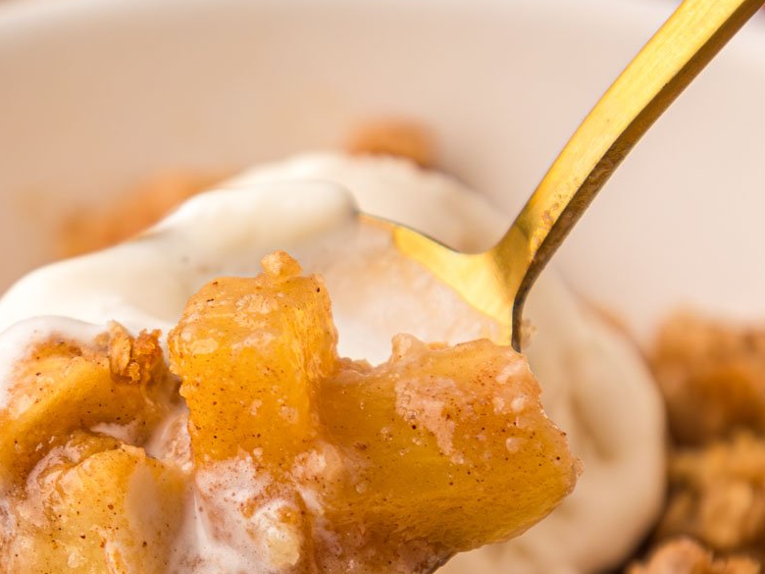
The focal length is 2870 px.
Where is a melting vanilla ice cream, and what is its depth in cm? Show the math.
Pixel: (369, 331)
Opposite edges: (19, 283), (659, 442)
Size in the image = √((659 − 19)² + (442 − 283)²) = 659 px
True size ≈ 6.6 cm
Depth = focal length × true size / size in the image = 2870 × 6.6 / 659 = 28.7 cm
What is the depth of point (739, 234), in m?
0.355
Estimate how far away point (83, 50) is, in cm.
36.7
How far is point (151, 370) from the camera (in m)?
0.252
